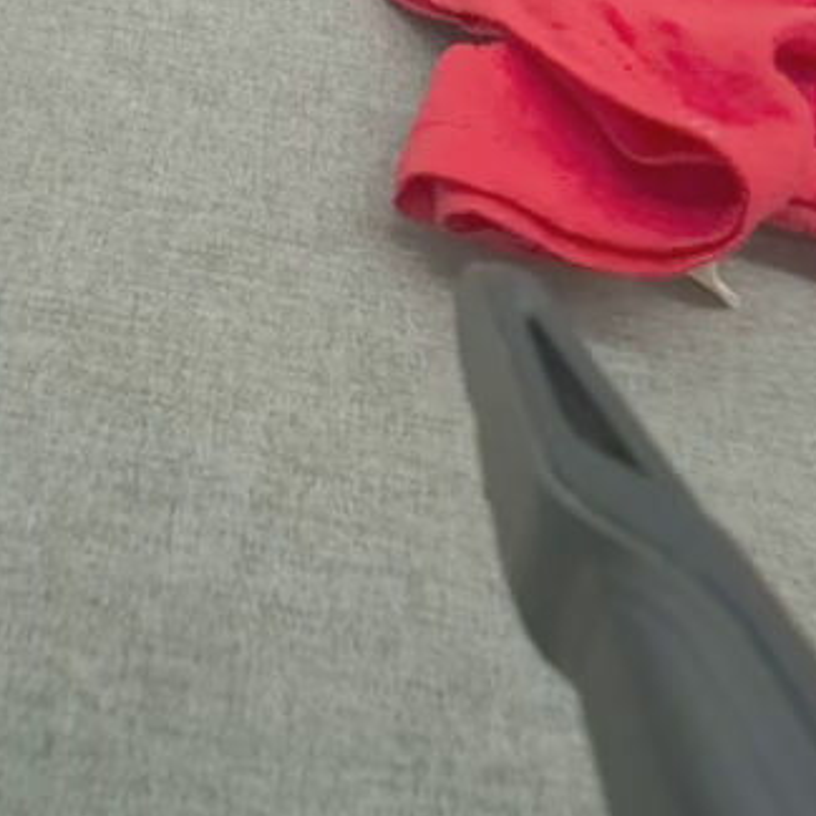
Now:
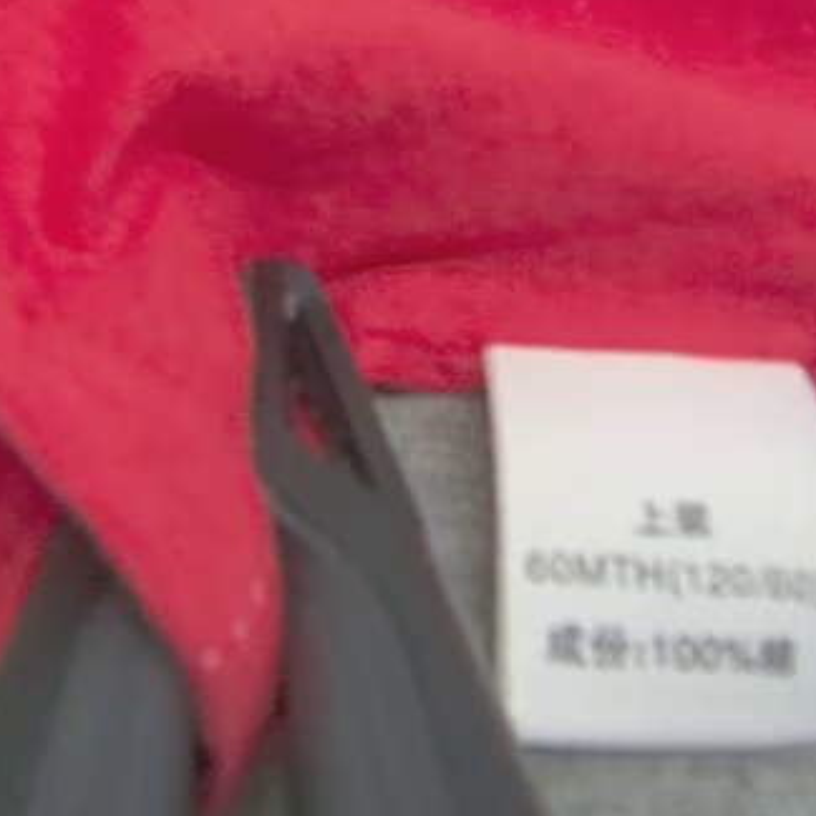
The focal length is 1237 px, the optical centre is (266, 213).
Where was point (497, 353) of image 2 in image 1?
hidden
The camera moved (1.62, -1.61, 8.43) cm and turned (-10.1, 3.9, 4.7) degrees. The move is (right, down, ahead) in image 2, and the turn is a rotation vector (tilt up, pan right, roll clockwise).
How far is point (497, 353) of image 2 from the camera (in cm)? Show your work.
In image 1: hidden, so can't triangulate
Estimated depth ≈ 10.3 cm
